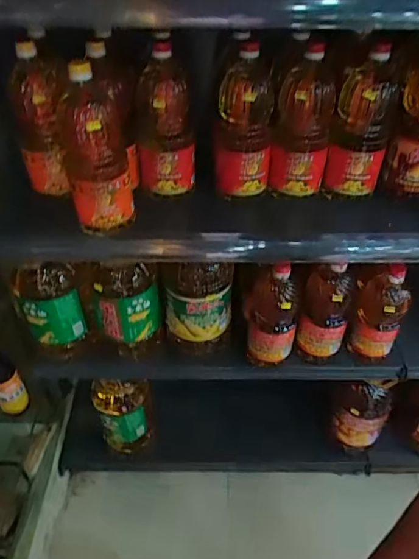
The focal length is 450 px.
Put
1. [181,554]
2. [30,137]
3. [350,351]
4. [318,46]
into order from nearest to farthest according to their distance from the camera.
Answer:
[318,46], [30,137], [350,351], [181,554]

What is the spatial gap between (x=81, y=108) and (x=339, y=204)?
0.482m

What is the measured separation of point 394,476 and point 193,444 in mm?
626

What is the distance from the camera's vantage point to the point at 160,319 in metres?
1.048

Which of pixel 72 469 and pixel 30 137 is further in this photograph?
pixel 72 469

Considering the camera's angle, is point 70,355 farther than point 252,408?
No

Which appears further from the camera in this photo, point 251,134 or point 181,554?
point 181,554

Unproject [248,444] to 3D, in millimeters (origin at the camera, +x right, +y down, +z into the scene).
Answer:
(119, 498, 1357)

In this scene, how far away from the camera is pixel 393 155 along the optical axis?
791 mm

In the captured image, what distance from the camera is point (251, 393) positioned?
4.328ft

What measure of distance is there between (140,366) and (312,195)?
0.567 meters

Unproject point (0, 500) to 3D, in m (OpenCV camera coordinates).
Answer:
(-0.514, 0.544, 1.103)

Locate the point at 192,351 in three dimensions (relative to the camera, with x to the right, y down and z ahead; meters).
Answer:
(-0.042, 0.172, 1.076)

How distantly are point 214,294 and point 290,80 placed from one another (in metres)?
0.424

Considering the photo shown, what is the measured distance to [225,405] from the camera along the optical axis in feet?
4.344

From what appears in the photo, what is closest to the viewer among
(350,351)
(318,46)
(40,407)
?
(318,46)

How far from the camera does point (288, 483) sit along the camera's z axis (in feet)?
4.704

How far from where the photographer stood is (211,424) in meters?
1.340

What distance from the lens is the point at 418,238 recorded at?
2.552ft

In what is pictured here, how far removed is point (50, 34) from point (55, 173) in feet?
0.759

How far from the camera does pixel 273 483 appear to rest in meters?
1.436

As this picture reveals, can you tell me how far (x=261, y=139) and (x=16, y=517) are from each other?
3.485ft

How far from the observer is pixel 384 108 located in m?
0.748
